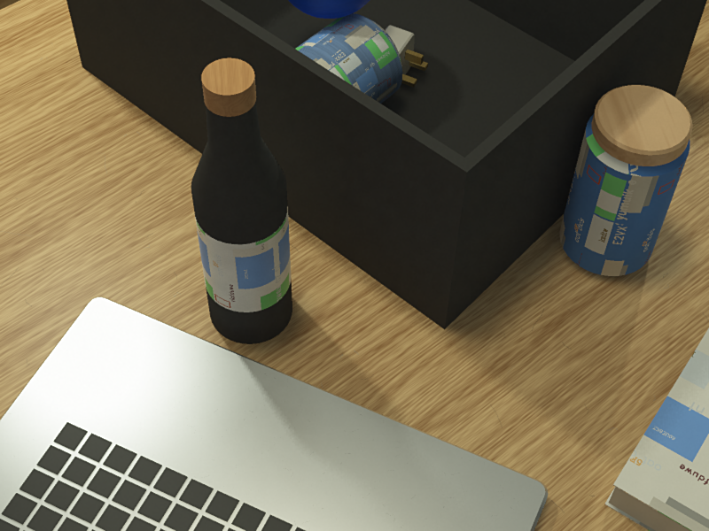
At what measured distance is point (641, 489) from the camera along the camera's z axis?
2.350ft

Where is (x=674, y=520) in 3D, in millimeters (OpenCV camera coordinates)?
(198, 158, 704)

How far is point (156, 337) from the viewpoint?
0.799 meters

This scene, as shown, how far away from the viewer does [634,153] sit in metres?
0.745

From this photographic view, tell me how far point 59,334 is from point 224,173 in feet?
0.698

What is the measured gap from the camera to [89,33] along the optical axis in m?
0.927

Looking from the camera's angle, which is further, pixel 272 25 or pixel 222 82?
pixel 272 25

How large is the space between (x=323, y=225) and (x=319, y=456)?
0.616 feet

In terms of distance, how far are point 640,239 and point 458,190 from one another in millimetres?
180

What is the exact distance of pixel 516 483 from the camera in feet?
2.415

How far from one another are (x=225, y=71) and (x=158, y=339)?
23.1cm

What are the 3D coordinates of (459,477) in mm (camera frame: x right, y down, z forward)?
(68, 137, 738)

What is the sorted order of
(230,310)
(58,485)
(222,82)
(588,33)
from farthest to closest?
1. (588,33)
2. (230,310)
3. (58,485)
4. (222,82)

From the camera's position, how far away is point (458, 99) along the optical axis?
958mm

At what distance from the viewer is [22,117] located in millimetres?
942

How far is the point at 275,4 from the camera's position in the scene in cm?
102.6

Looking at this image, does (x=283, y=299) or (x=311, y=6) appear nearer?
(x=283, y=299)
